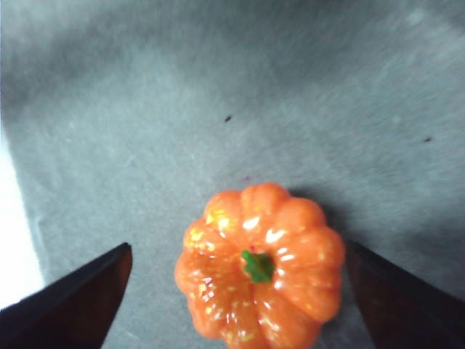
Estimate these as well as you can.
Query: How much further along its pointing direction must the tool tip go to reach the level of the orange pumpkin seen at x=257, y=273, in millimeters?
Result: 10 mm.
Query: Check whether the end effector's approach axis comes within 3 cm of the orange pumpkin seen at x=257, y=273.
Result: Yes.
